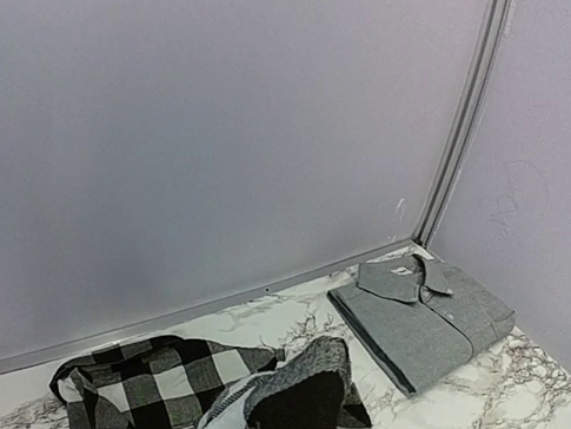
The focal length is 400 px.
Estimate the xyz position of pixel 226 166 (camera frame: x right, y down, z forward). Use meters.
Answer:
(-0.071, -0.058, 0.473)

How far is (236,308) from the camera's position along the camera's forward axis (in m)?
0.561

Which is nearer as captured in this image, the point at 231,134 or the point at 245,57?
the point at 245,57

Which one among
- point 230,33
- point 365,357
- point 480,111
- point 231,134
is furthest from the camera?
point 480,111

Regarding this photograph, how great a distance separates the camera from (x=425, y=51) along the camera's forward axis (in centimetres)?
55.8

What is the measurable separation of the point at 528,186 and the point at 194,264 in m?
0.574

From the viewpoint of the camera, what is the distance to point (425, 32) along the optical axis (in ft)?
1.763

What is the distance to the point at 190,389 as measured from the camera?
422mm

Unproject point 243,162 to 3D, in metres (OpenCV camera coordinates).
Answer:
(-0.052, -0.065, 0.485)

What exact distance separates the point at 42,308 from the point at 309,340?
0.356 metres

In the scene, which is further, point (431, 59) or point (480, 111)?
point (480, 111)

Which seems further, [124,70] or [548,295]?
[548,295]

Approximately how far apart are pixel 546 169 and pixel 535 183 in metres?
0.035

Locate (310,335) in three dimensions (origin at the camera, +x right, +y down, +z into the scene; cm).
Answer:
(3.5, 16.8, 53.7)

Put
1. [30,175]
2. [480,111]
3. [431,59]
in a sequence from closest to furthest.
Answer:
[30,175], [431,59], [480,111]

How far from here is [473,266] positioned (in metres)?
0.743

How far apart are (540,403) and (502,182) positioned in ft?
1.287

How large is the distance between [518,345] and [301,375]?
64.1 cm

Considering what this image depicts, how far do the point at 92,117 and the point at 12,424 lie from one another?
35.6 centimetres

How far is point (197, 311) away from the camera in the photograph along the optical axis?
0.543 meters

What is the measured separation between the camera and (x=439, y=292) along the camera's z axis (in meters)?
0.607

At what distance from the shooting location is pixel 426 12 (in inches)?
20.31

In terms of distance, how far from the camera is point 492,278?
707 mm
